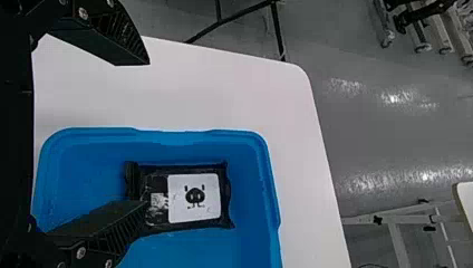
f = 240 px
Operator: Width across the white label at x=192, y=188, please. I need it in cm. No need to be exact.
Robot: I'd estimate 7 cm.
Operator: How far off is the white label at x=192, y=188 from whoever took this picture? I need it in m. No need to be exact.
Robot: It's 0.31 m away.
